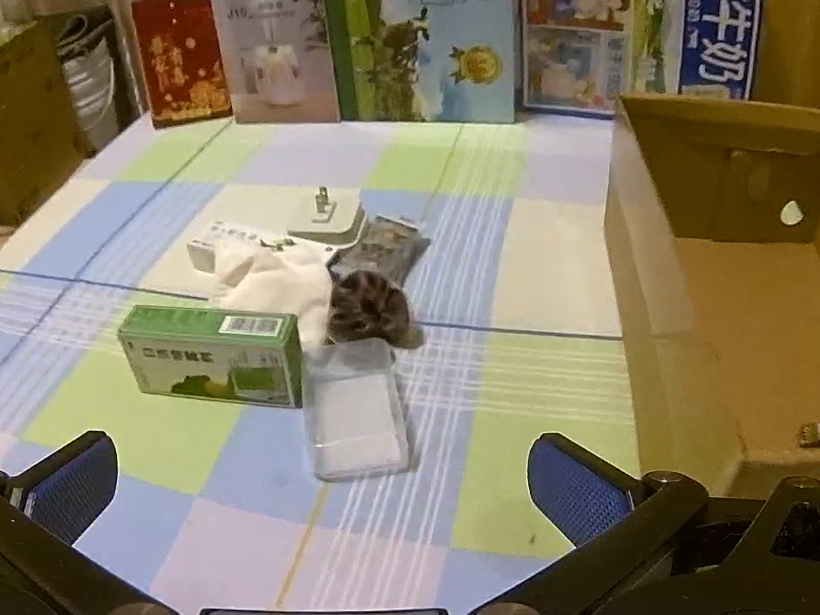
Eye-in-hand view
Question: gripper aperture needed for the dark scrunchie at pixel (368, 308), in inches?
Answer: 2.1 in

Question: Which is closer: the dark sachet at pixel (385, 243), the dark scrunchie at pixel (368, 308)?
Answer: The dark scrunchie

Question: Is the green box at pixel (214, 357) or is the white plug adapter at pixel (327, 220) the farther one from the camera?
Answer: The white plug adapter

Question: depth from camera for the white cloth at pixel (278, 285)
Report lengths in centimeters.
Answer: 43.0 cm

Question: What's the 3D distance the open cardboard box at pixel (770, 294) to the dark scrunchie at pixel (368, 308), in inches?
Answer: 12.6 in

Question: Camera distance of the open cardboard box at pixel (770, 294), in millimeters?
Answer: 404 mm

